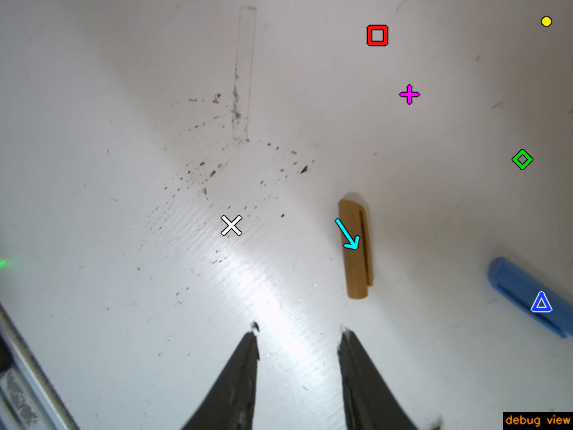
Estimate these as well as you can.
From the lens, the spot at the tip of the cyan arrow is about 15.1 centimeters away.
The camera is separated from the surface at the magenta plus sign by 14.3 centimeters.
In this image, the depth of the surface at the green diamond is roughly 13.2 centimeters.
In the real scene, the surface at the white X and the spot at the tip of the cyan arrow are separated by 8.8 centimeters, point to point.
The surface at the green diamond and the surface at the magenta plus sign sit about 7.3 centimeters from each other.
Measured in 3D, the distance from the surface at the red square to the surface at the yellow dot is 9.1 centimeters.
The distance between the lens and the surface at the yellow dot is 12.4 centimeters.
